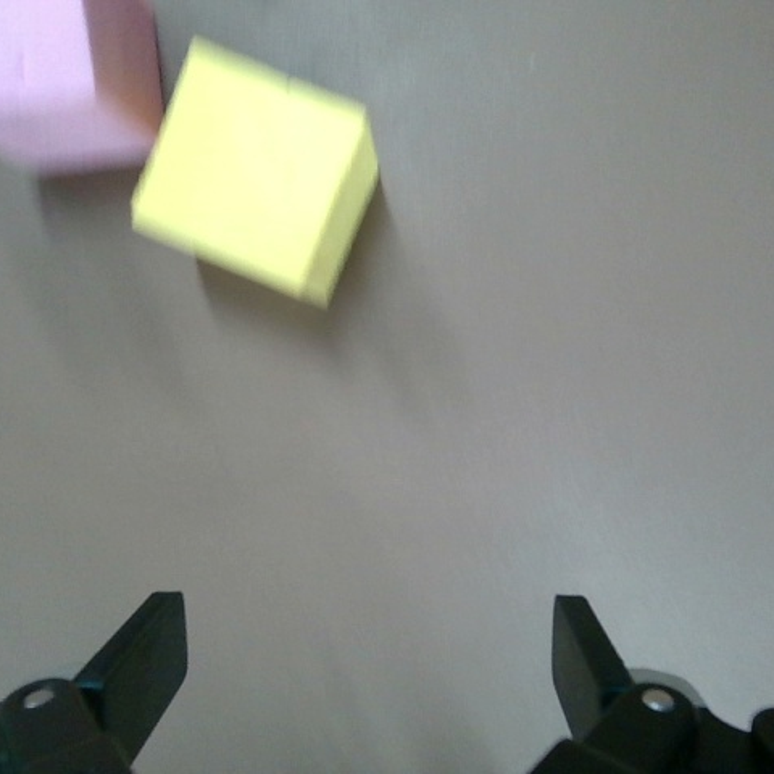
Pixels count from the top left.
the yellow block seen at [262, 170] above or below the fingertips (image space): above
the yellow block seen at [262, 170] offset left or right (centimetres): 3.8 left
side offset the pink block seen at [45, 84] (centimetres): 11.0 left
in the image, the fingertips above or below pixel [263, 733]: above
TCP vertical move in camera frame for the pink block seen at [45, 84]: up
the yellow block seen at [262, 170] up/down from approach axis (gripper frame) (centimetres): 13.2 up
